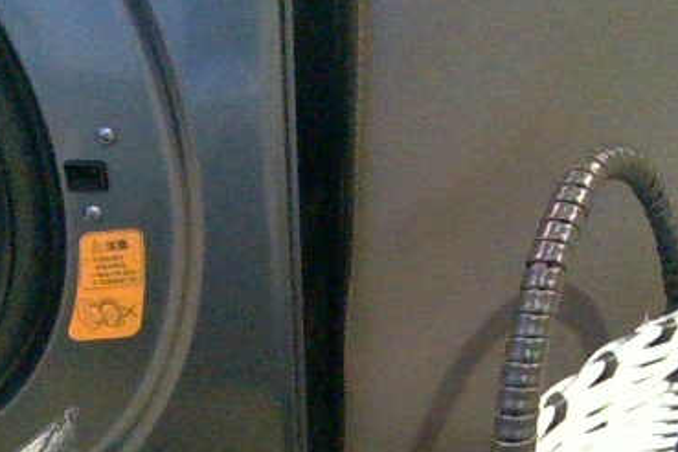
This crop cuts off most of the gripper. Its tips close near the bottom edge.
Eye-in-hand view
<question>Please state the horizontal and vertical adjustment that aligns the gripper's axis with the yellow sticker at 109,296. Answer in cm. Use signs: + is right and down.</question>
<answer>(-9.9, 11.5)</answer>
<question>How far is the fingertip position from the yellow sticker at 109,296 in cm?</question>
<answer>26.5</answer>
